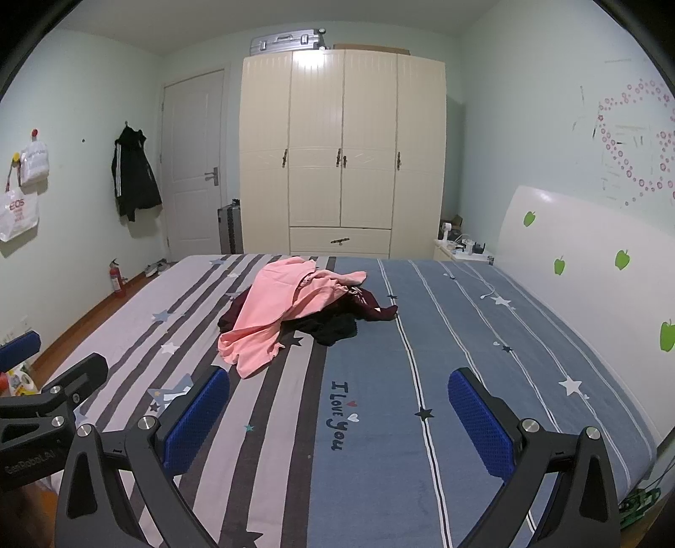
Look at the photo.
Let me know the depth of the surface at (260,104). Roughly is fine. Write numbers in words.
One hundred fifty-two centimetres.
Distance of the surface at (315,354) from the lens? Roughly is fine. Write numbers in words.
Seventy centimetres.
What depth would a depth sensor at the camera report for the surface at (184,240)? Roughly is fine. Write numbers in words.
Two hundred fifty-four centimetres.
